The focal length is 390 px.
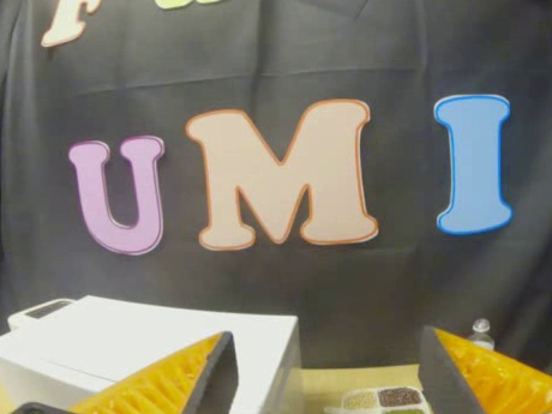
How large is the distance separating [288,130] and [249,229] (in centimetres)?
24.5

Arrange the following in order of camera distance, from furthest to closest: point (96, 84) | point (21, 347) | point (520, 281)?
point (96, 84) > point (520, 281) > point (21, 347)

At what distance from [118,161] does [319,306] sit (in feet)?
1.888

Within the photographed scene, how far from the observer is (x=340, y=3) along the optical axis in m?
0.719

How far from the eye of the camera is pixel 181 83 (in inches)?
31.55

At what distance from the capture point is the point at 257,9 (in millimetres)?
755

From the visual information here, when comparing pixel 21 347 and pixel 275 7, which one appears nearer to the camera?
pixel 21 347

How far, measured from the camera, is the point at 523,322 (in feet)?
2.286

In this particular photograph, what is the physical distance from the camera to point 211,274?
32.69 inches

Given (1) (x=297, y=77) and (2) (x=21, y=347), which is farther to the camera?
(1) (x=297, y=77)

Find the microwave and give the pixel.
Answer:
(114,340)

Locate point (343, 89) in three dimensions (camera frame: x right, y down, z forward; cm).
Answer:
(13.3, -26.7, 73.3)

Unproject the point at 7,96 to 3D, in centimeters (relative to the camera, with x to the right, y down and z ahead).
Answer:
(-76.0, -31.6, 83.9)

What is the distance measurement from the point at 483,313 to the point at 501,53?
2.044ft

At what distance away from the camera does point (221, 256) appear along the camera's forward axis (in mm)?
821

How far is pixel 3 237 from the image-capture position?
0.887 metres

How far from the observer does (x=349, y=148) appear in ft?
2.422

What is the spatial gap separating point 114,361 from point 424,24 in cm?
86.6
